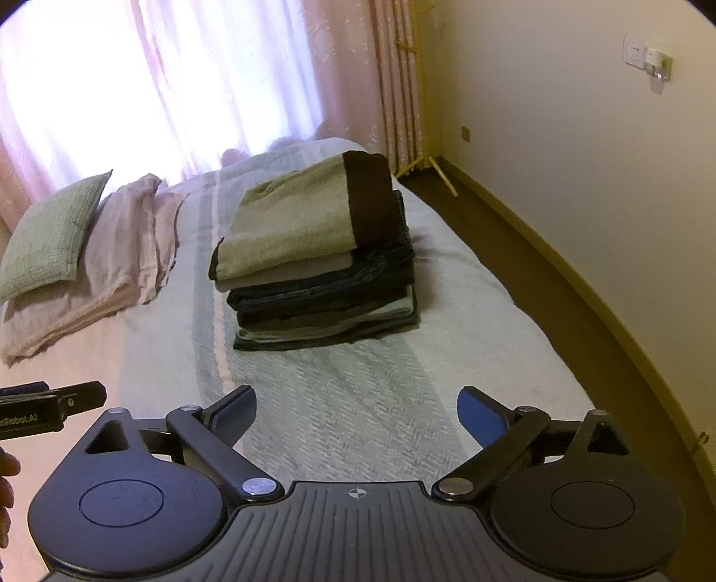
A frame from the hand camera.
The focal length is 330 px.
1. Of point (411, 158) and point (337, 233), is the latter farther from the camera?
no
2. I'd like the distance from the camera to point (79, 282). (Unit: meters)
0.69 m
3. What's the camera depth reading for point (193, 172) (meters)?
1.60 m
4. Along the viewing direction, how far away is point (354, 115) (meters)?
1.79 m
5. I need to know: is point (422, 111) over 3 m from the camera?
no
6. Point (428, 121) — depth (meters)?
2.00 m
